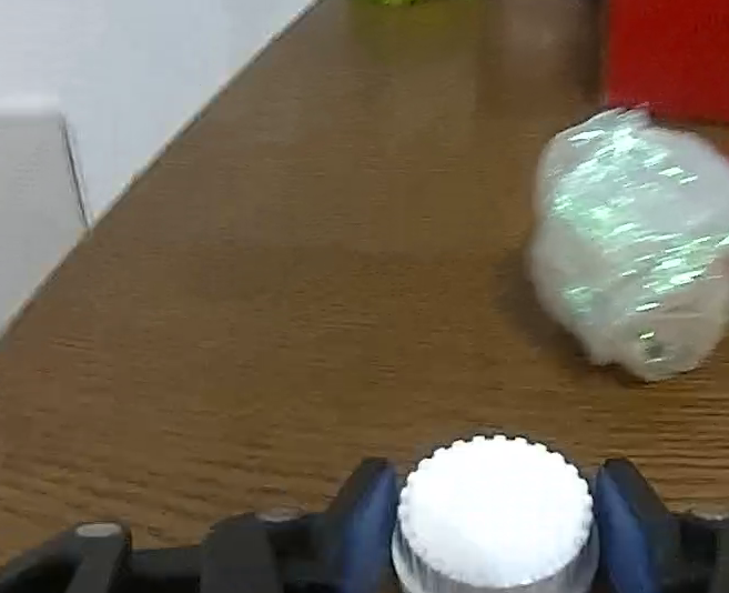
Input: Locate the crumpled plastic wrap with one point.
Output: (652, 245)
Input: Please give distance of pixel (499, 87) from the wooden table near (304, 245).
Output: 162 millimeters
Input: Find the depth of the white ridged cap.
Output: 134 millimeters
